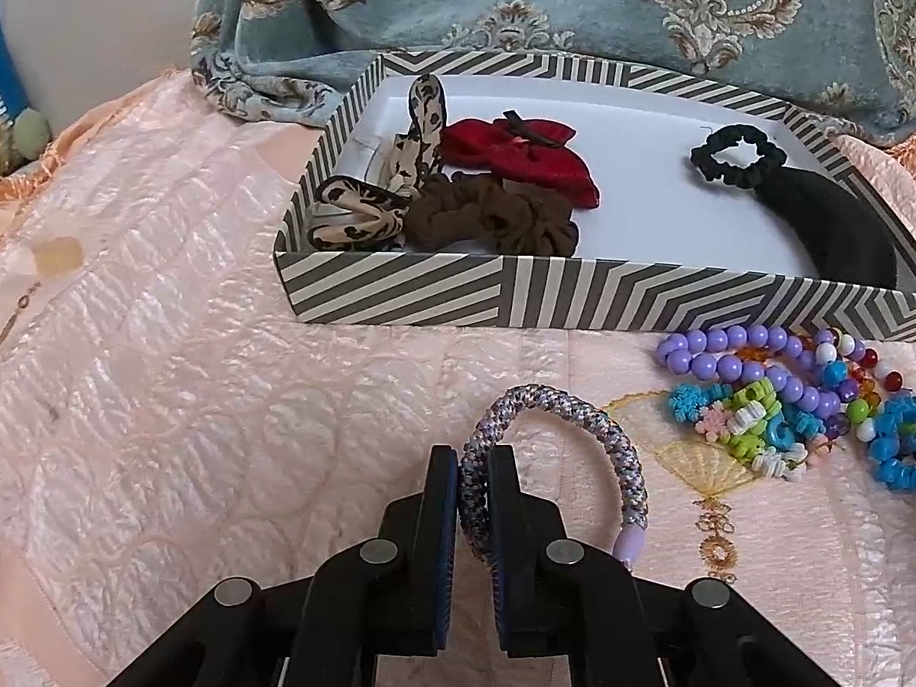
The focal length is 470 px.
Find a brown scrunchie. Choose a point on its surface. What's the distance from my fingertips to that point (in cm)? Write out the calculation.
Where the fingertips would meet: at (473, 461), depth ~ 13.1 cm
Brown scrunchie: at (463, 206), depth ~ 18.6 cm
Ahead = object depth - fingertip depth = 18.6 - 13.1 = 5.5 cm
Right of the fingertips ~ -0.4 cm
Down from the fingertips ~ -8.8 cm
Distance = sqrt(ahead**2 + right**2 + down**2) = sqrt(5.5**2 + (-0.4)**2 + (-8.8)**2) = 10.4 cm
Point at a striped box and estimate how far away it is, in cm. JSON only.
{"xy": [382, 289], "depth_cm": 15.7}
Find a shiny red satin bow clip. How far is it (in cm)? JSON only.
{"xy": [526, 151], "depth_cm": 20.4}
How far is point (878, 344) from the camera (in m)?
0.173
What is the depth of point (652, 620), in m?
0.065
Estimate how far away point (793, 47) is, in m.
0.305
